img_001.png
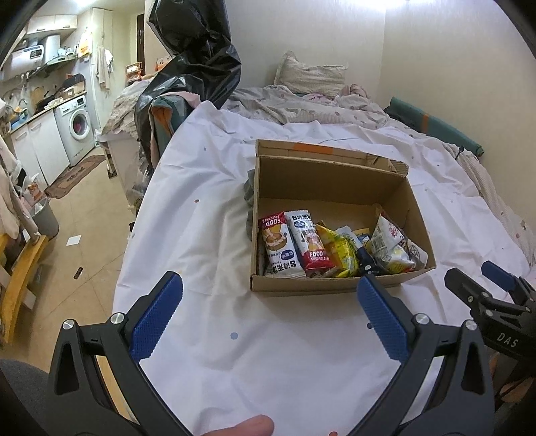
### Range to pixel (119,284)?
around 26 centimeters

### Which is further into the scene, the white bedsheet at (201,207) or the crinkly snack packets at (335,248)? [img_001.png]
the white bedsheet

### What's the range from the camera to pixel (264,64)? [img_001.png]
around 130 centimeters

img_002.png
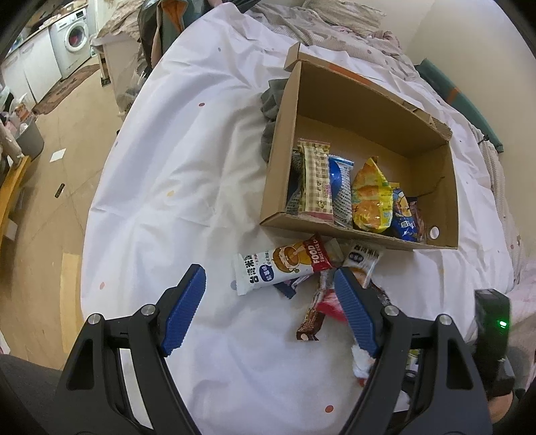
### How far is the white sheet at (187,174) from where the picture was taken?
around 25 centimeters

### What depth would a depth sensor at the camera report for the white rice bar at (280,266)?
around 20 centimeters

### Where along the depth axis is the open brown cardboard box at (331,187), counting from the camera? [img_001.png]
around 36 centimeters

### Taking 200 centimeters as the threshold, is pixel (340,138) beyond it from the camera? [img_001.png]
no

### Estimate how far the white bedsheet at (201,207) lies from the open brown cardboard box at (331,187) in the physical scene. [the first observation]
around 26 centimeters

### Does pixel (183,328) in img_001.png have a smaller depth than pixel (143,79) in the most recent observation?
yes

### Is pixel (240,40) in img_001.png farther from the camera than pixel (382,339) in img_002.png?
yes

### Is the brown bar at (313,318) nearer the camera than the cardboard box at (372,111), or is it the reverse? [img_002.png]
the brown bar

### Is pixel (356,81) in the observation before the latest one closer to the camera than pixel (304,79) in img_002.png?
no

